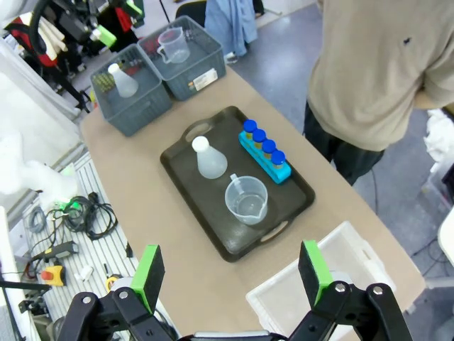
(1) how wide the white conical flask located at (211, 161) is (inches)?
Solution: Roughly 2.7 in.
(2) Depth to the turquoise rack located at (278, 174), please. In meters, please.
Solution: Close to 0.638 m.
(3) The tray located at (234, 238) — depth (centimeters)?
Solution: Estimated at 65.4 cm.
